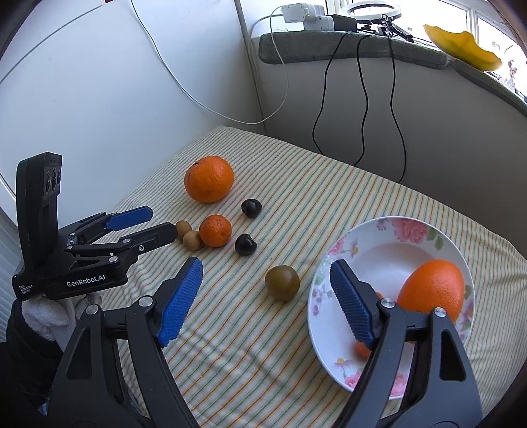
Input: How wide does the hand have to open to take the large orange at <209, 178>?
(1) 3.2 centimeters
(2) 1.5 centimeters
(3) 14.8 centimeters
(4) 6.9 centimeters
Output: 4
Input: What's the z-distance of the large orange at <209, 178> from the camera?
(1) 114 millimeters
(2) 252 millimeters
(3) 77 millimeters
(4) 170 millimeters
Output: 2
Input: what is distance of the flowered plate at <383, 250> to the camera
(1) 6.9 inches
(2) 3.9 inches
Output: 1
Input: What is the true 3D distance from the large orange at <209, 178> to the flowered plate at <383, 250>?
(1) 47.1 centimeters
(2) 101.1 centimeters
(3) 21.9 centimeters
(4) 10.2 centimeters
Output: 3
